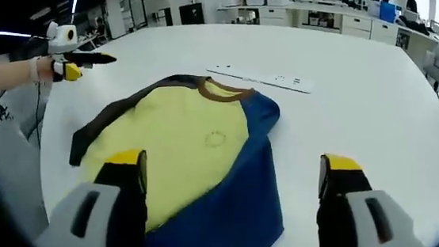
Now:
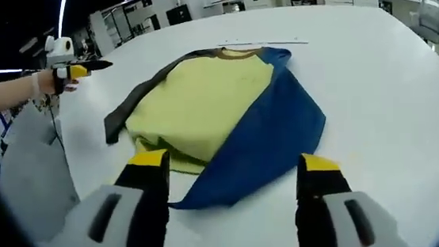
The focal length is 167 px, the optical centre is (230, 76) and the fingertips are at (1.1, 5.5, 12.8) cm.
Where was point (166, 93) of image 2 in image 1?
[134, 125]
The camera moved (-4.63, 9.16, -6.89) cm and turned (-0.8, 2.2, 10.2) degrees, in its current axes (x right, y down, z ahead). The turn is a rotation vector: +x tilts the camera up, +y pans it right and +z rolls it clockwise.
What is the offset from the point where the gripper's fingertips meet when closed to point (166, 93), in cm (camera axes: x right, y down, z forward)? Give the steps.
In image 1: (134, 125)
Lens distortion: too large to triangulate
Depth by eye ≈ 33.6 cm
Right of the camera ≈ -13.6 cm
Down from the camera ≈ 3.4 cm
Offset = (right, down, depth) - fingertips = (-13.6, 3.4, 33.6) - (1.1, 5.5, 12.8) = (-14.7, -2.1, 20.8) cm
If I closed now, would that point be between the fingertips? no
